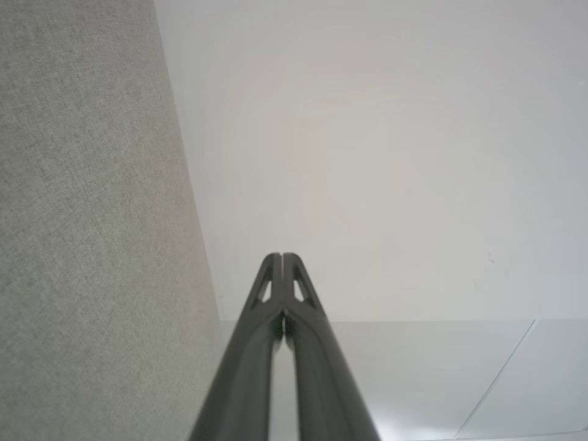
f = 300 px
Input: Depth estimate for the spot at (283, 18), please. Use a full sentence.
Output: Seen from the camera, the spot at (283, 18) lies at a depth of 45.5 cm.
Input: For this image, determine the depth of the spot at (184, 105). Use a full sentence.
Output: Seen from the camera, the spot at (184, 105) lies at a depth of 53.0 cm.
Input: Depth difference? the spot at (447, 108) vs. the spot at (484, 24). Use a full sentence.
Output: The distance from the camera to the spot at (447, 108) minus the distance to the spot at (484, 24) comes out to 7.2 cm.
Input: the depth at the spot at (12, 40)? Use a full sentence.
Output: The distance from the camera to the spot at (12, 40) is 14.0 cm.
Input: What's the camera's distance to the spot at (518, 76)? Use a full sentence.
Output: Seen from the camera, the spot at (518, 76) lies at a depth of 47.1 cm.
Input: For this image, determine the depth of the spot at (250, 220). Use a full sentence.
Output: The spot at (250, 220) lies at roughly 67.3 cm from the camera.
